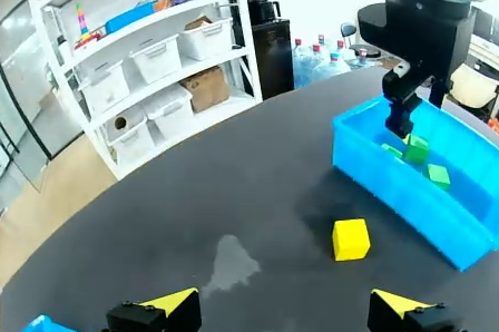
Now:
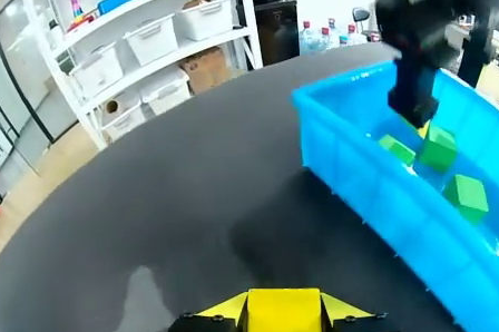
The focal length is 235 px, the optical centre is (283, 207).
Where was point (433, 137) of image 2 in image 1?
[413, 143]
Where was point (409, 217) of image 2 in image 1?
[401, 186]
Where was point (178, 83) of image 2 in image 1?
[182, 100]
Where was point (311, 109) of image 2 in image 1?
[343, 130]
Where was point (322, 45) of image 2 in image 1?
[314, 61]
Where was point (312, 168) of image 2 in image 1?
[339, 166]
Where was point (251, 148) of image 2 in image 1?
[294, 155]
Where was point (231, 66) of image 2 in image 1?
[228, 83]
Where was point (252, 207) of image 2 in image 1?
[305, 191]
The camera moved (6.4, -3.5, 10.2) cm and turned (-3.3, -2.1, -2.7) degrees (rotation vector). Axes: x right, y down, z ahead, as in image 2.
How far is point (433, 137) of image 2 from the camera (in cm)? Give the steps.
Match in image 1: (413, 143)
Lens distortion: too large to triangulate
Depth by eye: about 16.8 cm
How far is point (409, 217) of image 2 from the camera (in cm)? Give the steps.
Match in image 1: (401, 186)
Lens distortion: too large to triangulate
Depth by eye: about 11.9 cm
